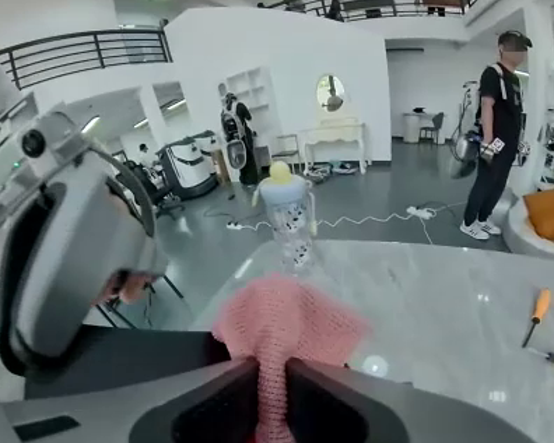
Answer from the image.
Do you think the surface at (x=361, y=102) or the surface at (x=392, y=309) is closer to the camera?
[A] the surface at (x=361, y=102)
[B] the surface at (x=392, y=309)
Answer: [B] the surface at (x=392, y=309)
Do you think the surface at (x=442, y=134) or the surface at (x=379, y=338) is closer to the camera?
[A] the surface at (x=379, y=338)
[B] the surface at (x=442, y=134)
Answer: [A] the surface at (x=379, y=338)
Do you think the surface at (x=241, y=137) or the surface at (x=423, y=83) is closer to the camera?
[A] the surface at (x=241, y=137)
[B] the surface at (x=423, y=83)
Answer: [A] the surface at (x=241, y=137)
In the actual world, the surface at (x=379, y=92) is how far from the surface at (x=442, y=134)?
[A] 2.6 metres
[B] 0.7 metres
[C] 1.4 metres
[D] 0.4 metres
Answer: [A] 2.6 metres
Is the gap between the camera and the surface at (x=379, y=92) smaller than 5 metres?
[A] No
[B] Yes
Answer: [B] Yes
